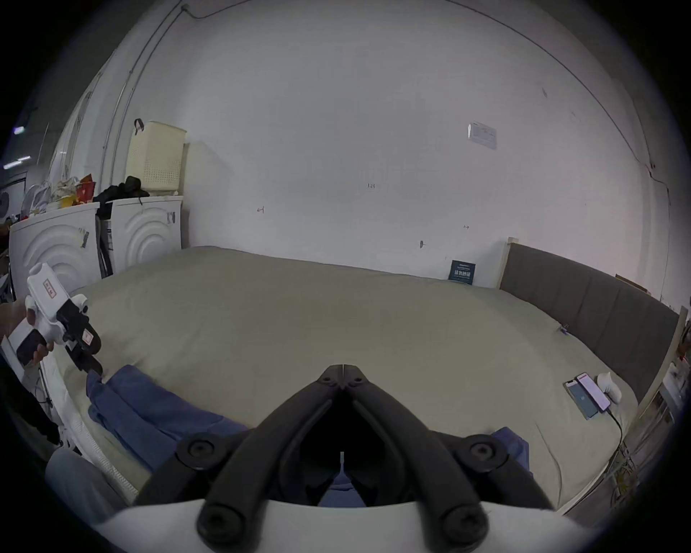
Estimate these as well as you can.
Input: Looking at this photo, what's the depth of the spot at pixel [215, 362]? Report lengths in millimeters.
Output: The spot at pixel [215, 362] sits about 311 mm away.
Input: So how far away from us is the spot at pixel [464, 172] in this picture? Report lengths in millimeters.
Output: The spot at pixel [464, 172] sits about 975 mm away.
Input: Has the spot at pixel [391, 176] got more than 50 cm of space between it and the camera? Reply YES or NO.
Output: YES
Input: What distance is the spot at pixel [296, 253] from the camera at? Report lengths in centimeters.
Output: Close to 118.3 cm.
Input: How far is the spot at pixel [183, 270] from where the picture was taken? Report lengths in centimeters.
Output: 69.0 cm, roughly.
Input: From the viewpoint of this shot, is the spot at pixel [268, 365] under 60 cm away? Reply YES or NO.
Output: YES
